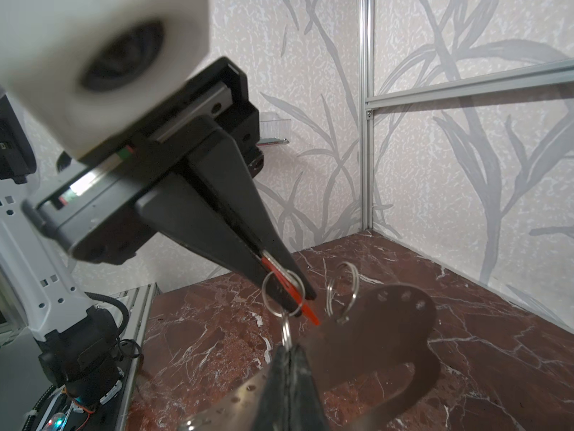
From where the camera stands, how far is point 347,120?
78.2 cm

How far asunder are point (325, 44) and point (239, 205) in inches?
29.96

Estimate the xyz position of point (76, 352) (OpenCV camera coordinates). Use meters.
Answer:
(-0.292, 0.178, 0.333)

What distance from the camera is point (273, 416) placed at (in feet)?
0.20

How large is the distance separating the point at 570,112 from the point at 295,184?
0.58 m

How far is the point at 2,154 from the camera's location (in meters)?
0.29

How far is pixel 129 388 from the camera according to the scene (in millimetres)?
408

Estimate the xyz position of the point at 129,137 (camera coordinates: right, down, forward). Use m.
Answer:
(-0.063, -0.029, 0.096)

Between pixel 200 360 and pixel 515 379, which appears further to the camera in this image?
pixel 200 360

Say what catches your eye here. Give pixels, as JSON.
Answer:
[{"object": "keyring", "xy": [344, 290]}, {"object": "silver ring", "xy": [282, 295]}]

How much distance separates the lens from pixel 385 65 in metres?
0.69

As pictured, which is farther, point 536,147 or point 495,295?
point 495,295

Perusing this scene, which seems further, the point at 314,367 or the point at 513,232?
the point at 513,232

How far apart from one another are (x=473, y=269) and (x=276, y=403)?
0.68m

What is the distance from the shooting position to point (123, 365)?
17.45 inches

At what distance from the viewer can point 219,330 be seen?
0.51m

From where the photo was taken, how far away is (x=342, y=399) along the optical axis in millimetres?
354

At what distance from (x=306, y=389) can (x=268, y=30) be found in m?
0.76
